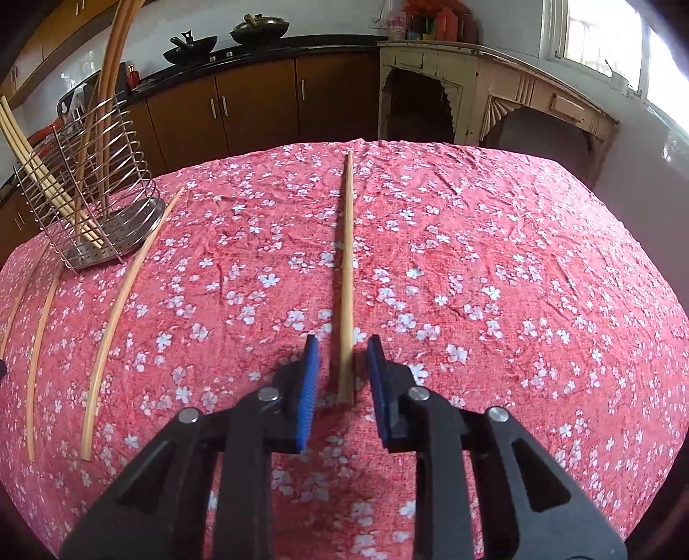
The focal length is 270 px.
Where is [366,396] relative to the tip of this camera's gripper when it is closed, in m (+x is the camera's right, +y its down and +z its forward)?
(0.009, 0.017, -0.015)

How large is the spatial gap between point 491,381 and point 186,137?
1462 mm

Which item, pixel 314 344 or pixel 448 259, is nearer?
pixel 314 344

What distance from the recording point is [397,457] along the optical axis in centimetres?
9.5

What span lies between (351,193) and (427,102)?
121.3cm

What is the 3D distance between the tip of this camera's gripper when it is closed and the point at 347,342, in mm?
6

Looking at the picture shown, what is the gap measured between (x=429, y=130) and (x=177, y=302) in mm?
1016

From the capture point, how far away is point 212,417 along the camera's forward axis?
0.07 meters

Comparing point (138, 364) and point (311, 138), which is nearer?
point (138, 364)

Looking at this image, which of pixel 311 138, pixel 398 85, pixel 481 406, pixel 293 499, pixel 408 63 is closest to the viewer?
pixel 293 499

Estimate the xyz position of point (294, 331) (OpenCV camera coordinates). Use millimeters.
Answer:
(-26, 26, 136)

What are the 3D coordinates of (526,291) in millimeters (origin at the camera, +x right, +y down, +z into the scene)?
(129, 7, 154)

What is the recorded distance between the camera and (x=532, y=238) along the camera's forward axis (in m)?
0.20

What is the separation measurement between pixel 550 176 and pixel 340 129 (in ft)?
3.74

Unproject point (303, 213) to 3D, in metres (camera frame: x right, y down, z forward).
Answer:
(-0.031, -0.053, 0.203)

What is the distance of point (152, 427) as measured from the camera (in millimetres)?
95

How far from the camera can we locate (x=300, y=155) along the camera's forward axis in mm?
277

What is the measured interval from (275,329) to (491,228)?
0.617 feet

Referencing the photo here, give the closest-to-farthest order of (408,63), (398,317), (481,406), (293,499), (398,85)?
(293,499) → (481,406) → (398,317) → (408,63) → (398,85)

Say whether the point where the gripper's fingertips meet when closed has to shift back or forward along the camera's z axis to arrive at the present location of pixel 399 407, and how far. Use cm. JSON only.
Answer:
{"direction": "back", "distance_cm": 5.4}

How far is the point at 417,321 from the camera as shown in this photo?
14.0cm

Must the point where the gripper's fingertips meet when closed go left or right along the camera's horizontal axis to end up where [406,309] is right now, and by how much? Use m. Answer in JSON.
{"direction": "right", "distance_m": 0.034}

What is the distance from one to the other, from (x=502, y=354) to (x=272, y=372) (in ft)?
0.41

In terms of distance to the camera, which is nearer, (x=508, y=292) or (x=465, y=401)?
(x=465, y=401)

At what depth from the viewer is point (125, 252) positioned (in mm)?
169

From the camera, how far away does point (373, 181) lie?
0.23 m

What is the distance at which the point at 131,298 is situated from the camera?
0.485ft
